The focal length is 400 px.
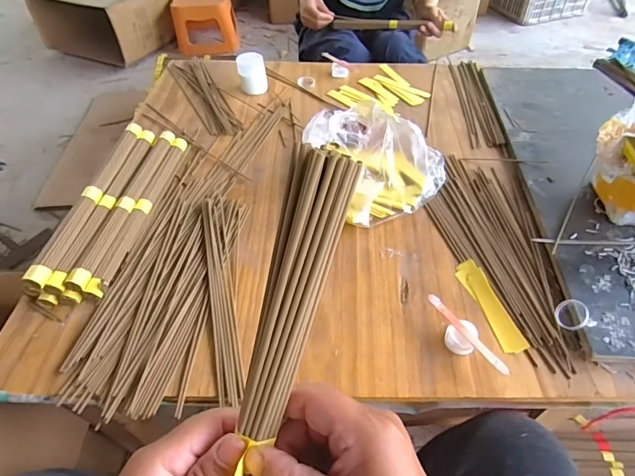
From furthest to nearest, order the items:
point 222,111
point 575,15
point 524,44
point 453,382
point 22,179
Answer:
point 575,15, point 524,44, point 22,179, point 222,111, point 453,382

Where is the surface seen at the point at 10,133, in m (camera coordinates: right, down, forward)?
(-1.070, -0.368, 1.497)

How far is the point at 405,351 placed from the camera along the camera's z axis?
47.4 cm

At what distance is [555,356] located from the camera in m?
0.451

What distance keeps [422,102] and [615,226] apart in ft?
1.424

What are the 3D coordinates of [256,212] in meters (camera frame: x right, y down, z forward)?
(-0.093, -0.040, 0.627)

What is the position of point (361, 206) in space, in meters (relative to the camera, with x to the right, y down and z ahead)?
(0.065, -0.046, 0.578)

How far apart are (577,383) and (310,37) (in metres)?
1.099

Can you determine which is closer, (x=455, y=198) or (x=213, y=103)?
(x=455, y=198)

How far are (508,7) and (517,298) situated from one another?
7.072 feet

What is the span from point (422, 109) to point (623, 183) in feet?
1.301

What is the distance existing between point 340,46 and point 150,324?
0.795 m

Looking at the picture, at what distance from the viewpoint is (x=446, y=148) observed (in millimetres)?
718

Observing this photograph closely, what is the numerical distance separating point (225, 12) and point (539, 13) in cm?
159.3

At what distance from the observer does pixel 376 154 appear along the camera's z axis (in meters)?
0.646

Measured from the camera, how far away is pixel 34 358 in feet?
1.610

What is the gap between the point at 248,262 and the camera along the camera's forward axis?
0.566 meters

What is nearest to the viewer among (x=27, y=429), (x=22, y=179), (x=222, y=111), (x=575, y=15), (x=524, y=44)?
(x=27, y=429)

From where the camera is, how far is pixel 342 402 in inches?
7.88

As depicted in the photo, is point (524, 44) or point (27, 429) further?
point (524, 44)

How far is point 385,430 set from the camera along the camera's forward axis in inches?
7.42

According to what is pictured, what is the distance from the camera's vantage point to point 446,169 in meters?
0.669

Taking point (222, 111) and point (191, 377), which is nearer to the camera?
point (191, 377)
